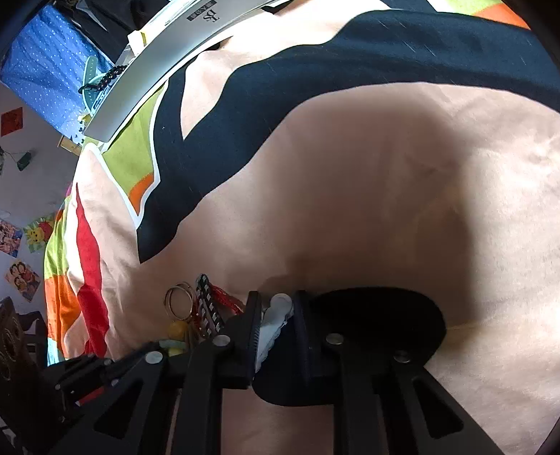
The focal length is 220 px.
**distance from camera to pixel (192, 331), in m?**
Pixel (192, 331) sits 0.131m from the camera.

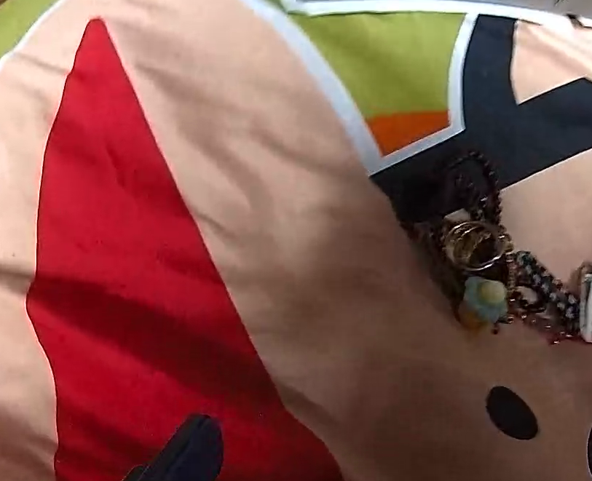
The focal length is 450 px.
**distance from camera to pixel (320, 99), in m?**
Pixel (320, 99) sits 0.242m from the camera.

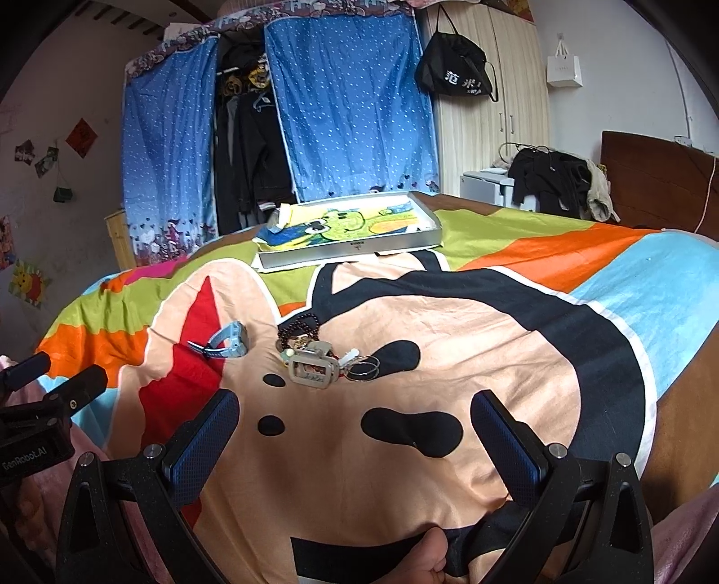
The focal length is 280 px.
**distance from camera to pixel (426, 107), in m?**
Pixel (426, 107) sits 0.957m from the camera.

